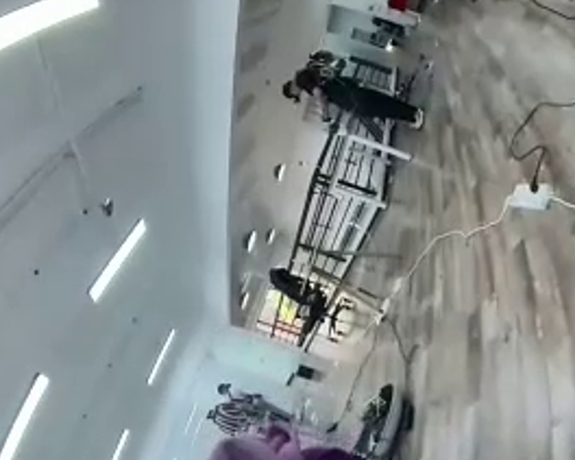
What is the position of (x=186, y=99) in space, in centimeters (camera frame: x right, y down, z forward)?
(-122.7, -166.3, 413.2)

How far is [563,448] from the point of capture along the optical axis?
0.52 metres

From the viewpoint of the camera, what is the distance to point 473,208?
5.291ft

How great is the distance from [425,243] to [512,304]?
1.20 m

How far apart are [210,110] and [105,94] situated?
122.6 cm

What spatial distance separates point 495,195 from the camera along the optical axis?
1434 millimetres

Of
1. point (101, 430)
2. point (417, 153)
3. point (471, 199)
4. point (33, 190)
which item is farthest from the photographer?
point (101, 430)

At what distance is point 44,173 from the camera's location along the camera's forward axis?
2.88 m

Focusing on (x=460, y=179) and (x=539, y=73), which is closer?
(x=539, y=73)

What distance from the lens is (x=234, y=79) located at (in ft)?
12.61

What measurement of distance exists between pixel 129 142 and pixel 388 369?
13.601ft

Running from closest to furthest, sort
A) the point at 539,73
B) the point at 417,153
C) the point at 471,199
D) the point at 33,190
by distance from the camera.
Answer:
the point at 539,73, the point at 471,199, the point at 33,190, the point at 417,153

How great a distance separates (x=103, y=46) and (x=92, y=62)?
8.55 inches

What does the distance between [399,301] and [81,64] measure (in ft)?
12.05

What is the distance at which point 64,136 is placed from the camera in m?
3.11

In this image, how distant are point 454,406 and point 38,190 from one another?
367.1 centimetres

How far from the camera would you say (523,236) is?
1.09 m

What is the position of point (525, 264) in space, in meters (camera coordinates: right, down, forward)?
(0.822, 0.075, 1.015)

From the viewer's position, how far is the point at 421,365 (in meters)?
1.48

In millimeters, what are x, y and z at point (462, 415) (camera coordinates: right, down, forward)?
(639, 620, 966)

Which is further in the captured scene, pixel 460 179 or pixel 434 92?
pixel 434 92

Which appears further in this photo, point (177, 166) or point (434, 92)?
point (177, 166)

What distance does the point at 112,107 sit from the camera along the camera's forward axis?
3.74 m
